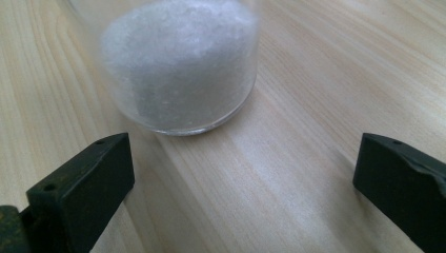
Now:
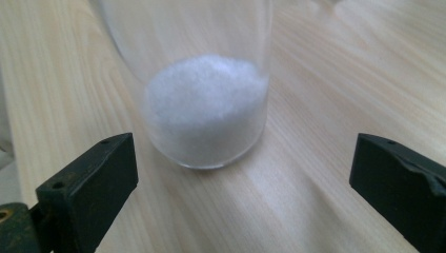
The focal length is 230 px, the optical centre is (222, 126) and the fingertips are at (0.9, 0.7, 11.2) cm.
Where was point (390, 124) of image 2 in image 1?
[397, 84]
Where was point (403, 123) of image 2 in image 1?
[410, 83]
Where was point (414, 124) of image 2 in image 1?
[423, 84]
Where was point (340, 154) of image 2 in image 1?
[341, 117]
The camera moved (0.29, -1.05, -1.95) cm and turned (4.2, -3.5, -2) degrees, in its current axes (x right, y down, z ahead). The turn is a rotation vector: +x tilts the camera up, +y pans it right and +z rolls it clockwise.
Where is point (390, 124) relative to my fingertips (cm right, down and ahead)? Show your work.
Same point in image 1: (397, 84)
Lens distortion: small
Corrected for the turn = (397, 84) rotated by (-4.2, 3.5, 2) degrees = (420, 106)
Parallax in x = 420 - 390 = 30 px
Pixels from centre = 420 - 222 = 198 px
Depth = (focal length * move right - pixels from centre * move ahead) / parallax = (230 * 0.29 - 198 * (-1.95)) / 30 = (66.7 - (-386.1)) / 30 = 452.8 / 30 = 15.1 cm
Right of the camera: about 11.2 cm
Down from the camera: about -0.1 cm
From the fingertips = (right, down, depth) - fingertips = (11.2, -0.1, 15.1) - (0.9, 0.7, 11.2) = (10.3, -0.8, 3.9) cm
Between the fingers? no
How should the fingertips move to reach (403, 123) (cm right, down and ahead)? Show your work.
Same point in image 1: (410, 83)
Lens distortion: small
Corrected for the turn = (410, 83) rotated by (-4.2, 3.5, 2) degrees = (434, 105)
Parallax in x = 434 - 403 = 31 px
Pixels from centre = 434 - 222 = 212 px
Depth = (focal length * move right - pixels from centre * move ahead) / parallax = (230 * 0.29 - 212 * (-1.95)) / 31 = (66.7 - (-413.4)) / 31 = 480.1 / 31 = 15.5 cm
Right of the camera: about 12.4 cm
Down from the camera: about -0.2 cm
From the fingertips = (right, down, depth) - fingertips = (12.4, -0.2, 15.5) - (0.9, 0.7, 11.2) = (11.5, -0.9, 4.3) cm
Between the fingers? no
